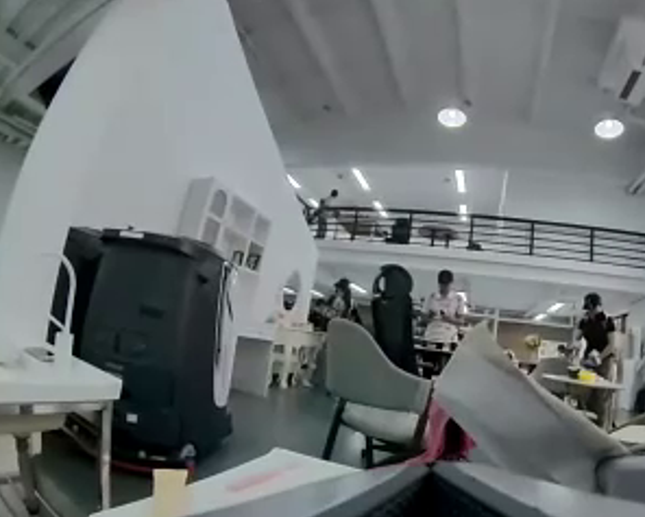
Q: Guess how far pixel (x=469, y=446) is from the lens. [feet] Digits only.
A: 1.2
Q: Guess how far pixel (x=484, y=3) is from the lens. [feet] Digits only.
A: 13.5
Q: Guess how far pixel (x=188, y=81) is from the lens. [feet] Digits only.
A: 9.0
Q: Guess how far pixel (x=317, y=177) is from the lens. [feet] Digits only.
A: 27.5
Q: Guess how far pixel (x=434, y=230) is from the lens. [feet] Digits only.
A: 22.1
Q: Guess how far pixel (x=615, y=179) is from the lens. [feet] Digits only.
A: 15.9
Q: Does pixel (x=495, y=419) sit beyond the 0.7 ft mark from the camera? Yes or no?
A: No
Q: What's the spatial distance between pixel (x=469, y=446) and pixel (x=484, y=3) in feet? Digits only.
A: 19.9
